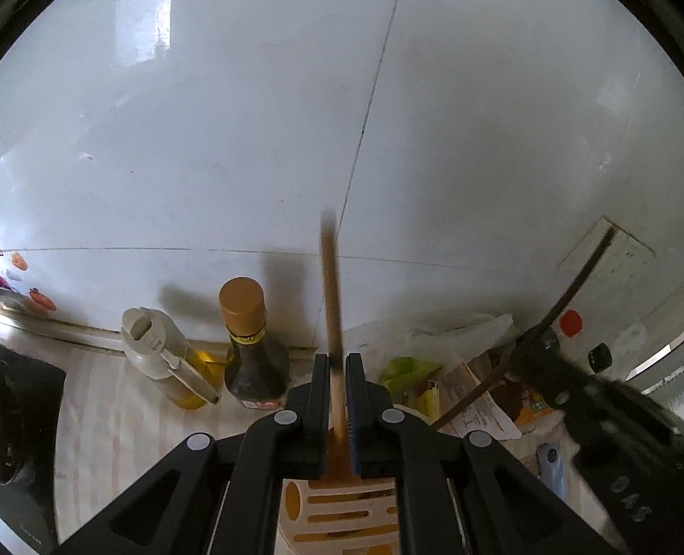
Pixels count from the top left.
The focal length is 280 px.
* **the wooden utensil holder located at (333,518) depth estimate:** 13.2 cm
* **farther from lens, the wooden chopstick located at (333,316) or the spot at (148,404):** The spot at (148,404)
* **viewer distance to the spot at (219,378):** 34.8 cm
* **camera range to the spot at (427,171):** 16.5 cm
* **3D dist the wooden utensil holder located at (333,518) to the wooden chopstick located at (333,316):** 13.8 cm
